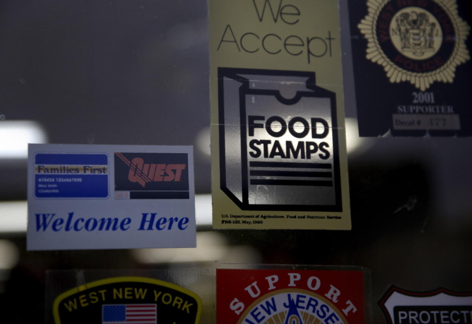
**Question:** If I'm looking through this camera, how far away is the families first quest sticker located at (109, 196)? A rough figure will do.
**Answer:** Approximately 67 cm.

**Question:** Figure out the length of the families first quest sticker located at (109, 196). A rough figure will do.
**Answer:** Best guess, 12 cm.

